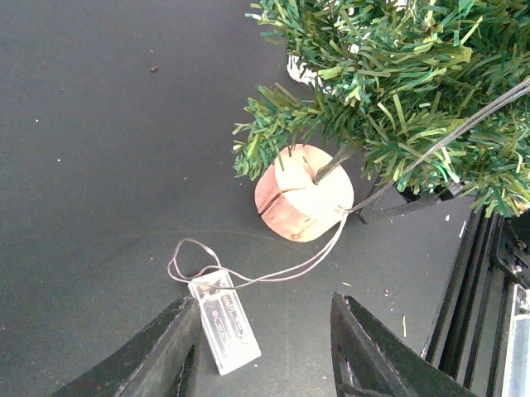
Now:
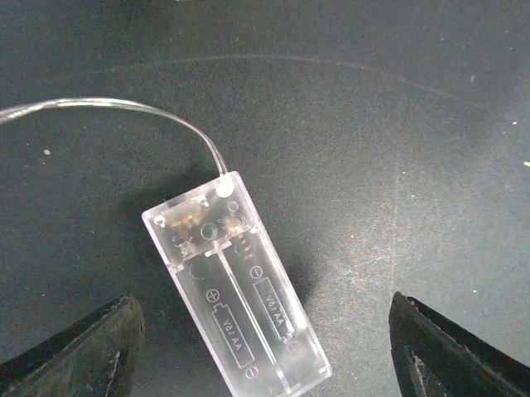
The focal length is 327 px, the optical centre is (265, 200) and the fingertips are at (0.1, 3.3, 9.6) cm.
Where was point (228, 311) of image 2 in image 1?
[220, 320]
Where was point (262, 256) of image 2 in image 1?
[234, 301]
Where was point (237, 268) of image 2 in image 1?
[225, 304]
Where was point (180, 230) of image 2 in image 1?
[204, 288]
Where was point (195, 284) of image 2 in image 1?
[209, 308]
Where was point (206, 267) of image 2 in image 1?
[213, 302]
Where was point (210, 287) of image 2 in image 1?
[214, 310]
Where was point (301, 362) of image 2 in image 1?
[249, 346]
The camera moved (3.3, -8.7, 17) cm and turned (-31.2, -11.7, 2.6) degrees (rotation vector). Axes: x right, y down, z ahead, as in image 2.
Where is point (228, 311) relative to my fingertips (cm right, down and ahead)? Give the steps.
Match in image 1: (220, 320)
Lens distortion: small
Without the rotation = (220, 320) rotated by (31.2, 11.7, -2.6) degrees = (290, 136)
Parallax in y = 136 - 311 = -175 px
Pixels from centre = 136 - 200 = -64 px
Depth = (focal length * move down - pixels from centre * move ahead) / parallax = (327 * (-8.7) - (-64) * 17) / (-175) = (-2844.9 - (-1088)) / (-175) = -1756.9 / (-175) = 10.0 cm
Right of the camera = (x - centre x) * depth / focal length = (228 - 265) * 10.0 / 327 = -1.1 cm
Down from the camera = (y - centre y) * depth / focal length = (311 - 200) * 10.0 / 327 = 3.4 cm
From the fingertips = (right, down, depth) - fingertips = (-1.1, 3.4, 10.0) - (0.1, 3.3, 9.6) = (-1.2, 0.1, 0.4) cm
Between the fingers? yes
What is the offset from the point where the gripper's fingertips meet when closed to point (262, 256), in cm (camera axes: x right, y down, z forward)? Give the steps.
Match in image 1: (234, 301)
Lens distortion: small
Without the rotation = (234, 301) rotated by (31.2, 11.7, -2.6) degrees = (303, 117)
Parallax in y = 117 - 256 = -139 px
Pixels from centre = 117 - 200 = -83 px
Depth = (focal length * move down - pixels from centre * move ahead) / parallax = (327 * (-8.7) - (-83) * 17) / (-139) = (-2844.9 - (-1411)) / (-139) = -1433.9 / (-139) = 10.3 cm
Right of the camera = (x - centre x) * depth / focal length = (262 - 265) * 10.3 / 327 = -0.1 cm
Down from the camera = (y - centre y) * depth / focal length = (256 - 200) * 10.3 / 327 = 1.8 cm
From the fingertips = (right, down, depth) - fingertips = (-0.1, 1.8, 10.3) - (0.1, 3.3, 9.6) = (-0.2, -1.5, 0.7) cm
Between the fingers? maybe
